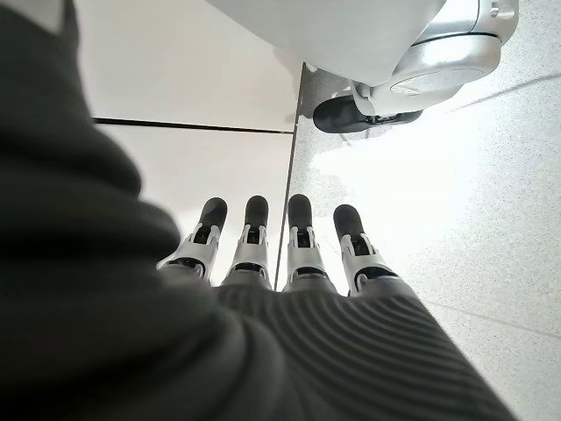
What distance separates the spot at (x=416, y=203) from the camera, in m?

0.482 m

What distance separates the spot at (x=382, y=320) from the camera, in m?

0.062 m

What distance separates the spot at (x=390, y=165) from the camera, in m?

0.486 m

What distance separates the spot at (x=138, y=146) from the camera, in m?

0.177 m

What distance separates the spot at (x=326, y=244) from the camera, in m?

0.571 m

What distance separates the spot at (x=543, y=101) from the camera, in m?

0.368 m

